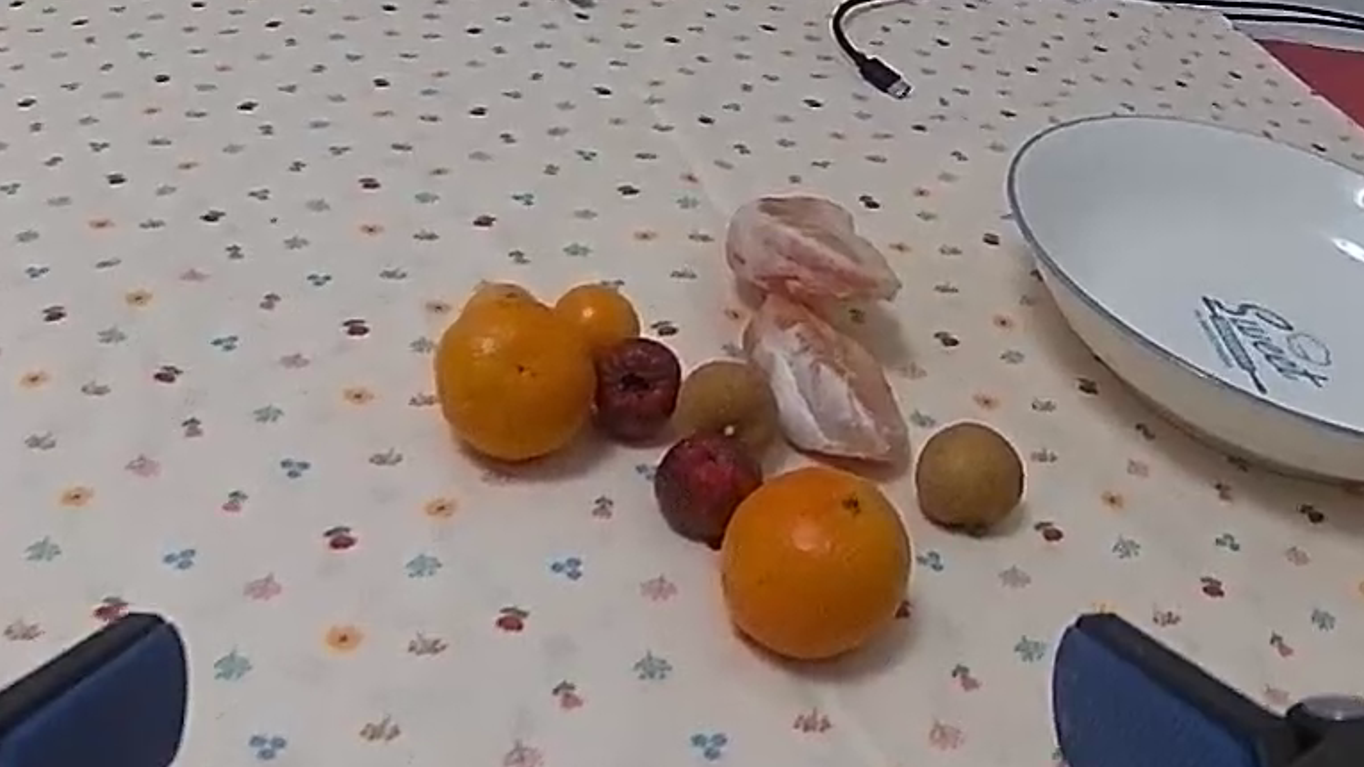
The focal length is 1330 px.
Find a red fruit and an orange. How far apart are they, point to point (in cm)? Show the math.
Red fruit: at (706, 475), depth ≈ 30.8 cm
Orange: at (815, 555), depth ≈ 27.2 cm
Difference across the image ≈ 2.4 cm
Depth difference = 30.8 - 27.2 = 3.6 cm
Total distance = √(difference across the image² + depth difference²) = √(2.4² + 3.6²) = 4.3 cm
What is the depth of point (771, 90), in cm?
55.5
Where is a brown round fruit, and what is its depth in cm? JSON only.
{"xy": [974, 484], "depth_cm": 32.0}
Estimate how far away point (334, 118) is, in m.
0.486
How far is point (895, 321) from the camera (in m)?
0.410
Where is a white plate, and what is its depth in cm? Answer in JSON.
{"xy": [1250, 282], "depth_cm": 44.6}
